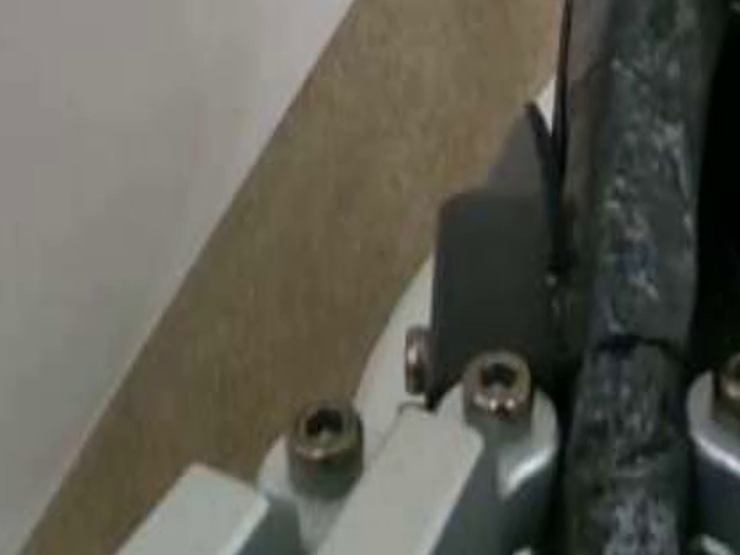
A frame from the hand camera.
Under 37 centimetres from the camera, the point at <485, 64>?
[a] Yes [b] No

[b] No

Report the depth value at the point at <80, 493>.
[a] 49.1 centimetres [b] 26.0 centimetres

[a] 49.1 centimetres

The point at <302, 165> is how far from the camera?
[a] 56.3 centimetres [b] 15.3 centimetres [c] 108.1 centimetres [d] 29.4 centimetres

[a] 56.3 centimetres

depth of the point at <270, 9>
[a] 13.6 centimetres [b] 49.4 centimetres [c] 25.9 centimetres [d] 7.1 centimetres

[b] 49.4 centimetres

